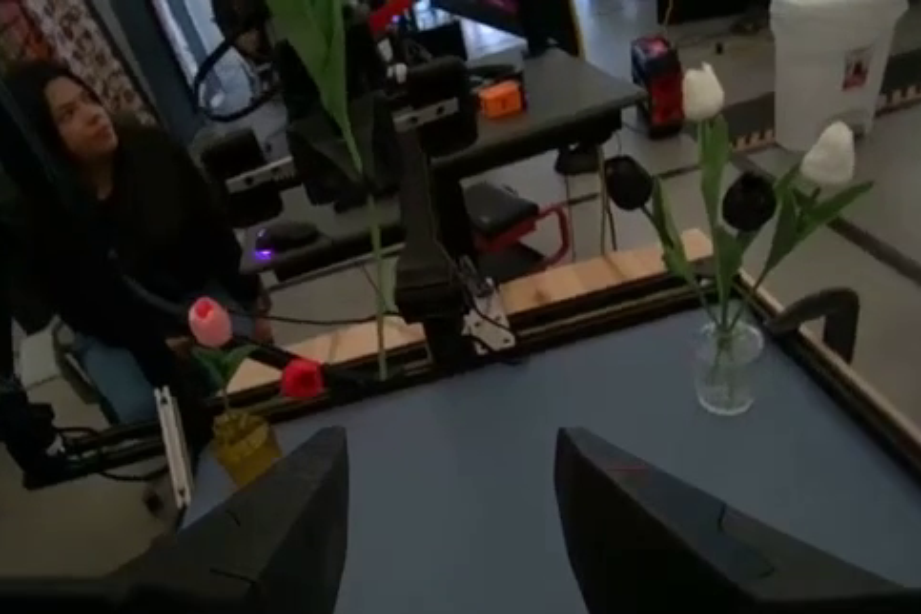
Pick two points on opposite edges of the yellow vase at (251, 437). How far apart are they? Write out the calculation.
True span ≈ 6.7 cm
Edge pixels: (220, 458), (269, 426)
Span in pixels = √((269 − 220)² + (458 − 426)²) = 59 px
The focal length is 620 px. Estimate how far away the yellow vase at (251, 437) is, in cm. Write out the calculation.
Distance = focal length × true span / span in pixels = 620 × 6.7 / 59 = 70.4 cm
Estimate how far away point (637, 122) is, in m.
3.294
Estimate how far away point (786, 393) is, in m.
0.640
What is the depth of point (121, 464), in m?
0.878
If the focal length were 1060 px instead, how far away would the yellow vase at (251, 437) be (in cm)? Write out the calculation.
Distance = focal length × true span / span in pixels = 1060 × 6.7 / 59 = 120.4 cm
